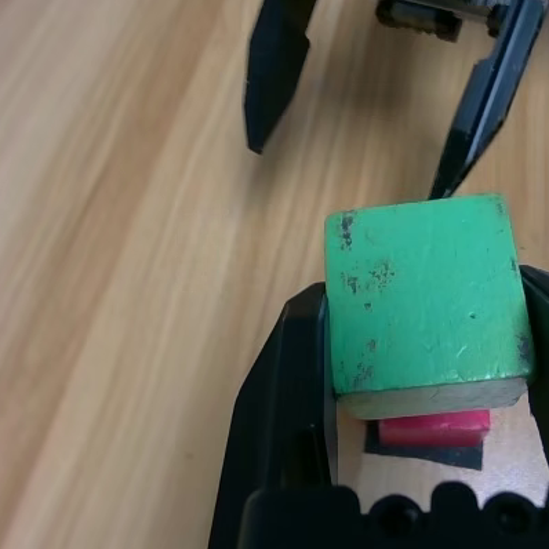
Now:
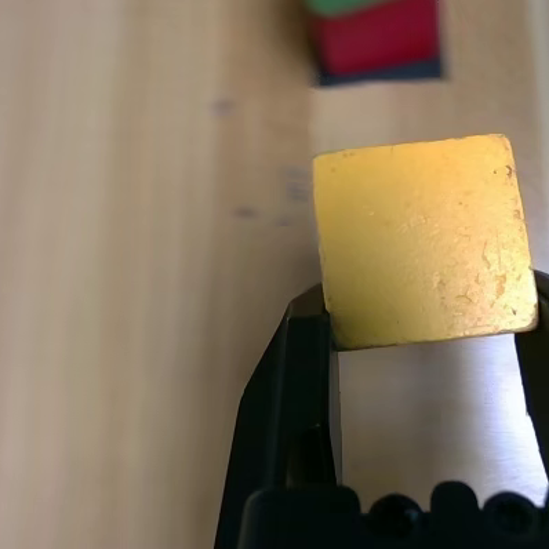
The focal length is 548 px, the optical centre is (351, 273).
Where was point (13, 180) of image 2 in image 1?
[61, 465]
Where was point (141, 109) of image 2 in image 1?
[189, 424]
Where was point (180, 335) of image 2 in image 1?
out of view
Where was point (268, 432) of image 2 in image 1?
on the gripper
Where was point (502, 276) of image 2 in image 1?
moved
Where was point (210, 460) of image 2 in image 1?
out of view
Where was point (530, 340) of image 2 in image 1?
on the gripper
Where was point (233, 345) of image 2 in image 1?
out of view
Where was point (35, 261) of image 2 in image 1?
out of view
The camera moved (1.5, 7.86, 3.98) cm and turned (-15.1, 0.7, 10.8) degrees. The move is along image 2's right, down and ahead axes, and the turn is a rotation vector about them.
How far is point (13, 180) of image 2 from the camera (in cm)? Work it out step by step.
Match in image 1: (61, 465)
Lens distortion: small
With the camera's turn undone = (61, 465) rotated by (15.1, -0.7, -10.8) degrees = (97, 362)
Parallax in y = 362 - 180 = 182 px
Pixels from centre = 362 - 273 = 89 px
Depth = (focal length * move down - pixels from centre * move ahead) / parallax = (548 * 7.86 - 89 * 3.98) / 182 = (4307.28 - 354.22) / 182 = 3953.06 / 182 = 21.7 cm
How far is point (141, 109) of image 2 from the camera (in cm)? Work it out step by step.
Match in image 1: (189, 424)
Lens distortion: small
With the camera's turn undone = (189, 424) rotated by (15.1, -0.7, -10.8) degrees = (205, 304)
Parallax in y = 304 - 109 = 195 px
Pixels from centre = 304 - 273 = 31 px
Depth = (focal length * move down - pixels from centre * move ahead) / parallax = (548 * 7.86 - 31 * 3.98) / 195 = (4307.28 - 123.38) / 195 = 4183.9 / 195 = 21.5 cm
